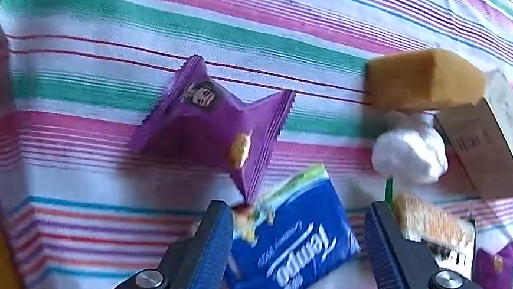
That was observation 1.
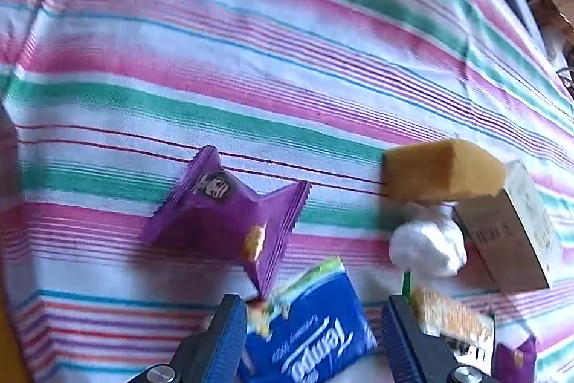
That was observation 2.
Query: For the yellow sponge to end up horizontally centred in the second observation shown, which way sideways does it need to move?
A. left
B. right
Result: A
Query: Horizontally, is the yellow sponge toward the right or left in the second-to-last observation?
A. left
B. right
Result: B
